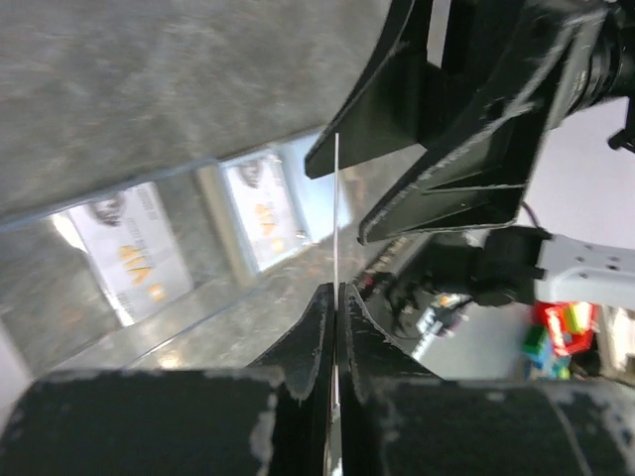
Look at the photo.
How much distance separates the camera from the point at column 314, row 59?
=> About 42.3 cm
Distance of the point at column 369, row 290 relative to the point at column 314, row 59?
=> About 25.0 cm
Determine the distance from the point at column 521, row 239 to the point at column 328, row 293.
=> About 39.5 cm
The point at column 521, row 239 and the point at column 328, row 293: which is further from the camera?
=> The point at column 521, row 239
